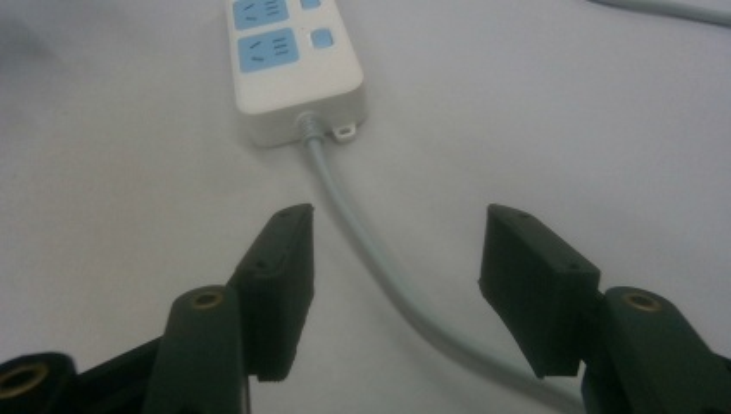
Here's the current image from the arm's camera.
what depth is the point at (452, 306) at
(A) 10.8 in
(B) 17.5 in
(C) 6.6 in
C

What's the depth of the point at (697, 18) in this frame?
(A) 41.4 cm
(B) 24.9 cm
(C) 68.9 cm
B

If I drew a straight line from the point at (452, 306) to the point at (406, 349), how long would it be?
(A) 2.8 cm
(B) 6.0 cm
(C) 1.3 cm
A

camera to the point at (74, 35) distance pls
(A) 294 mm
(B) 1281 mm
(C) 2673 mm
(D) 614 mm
A

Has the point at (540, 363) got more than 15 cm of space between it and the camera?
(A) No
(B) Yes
A

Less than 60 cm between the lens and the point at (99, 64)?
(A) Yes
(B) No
A

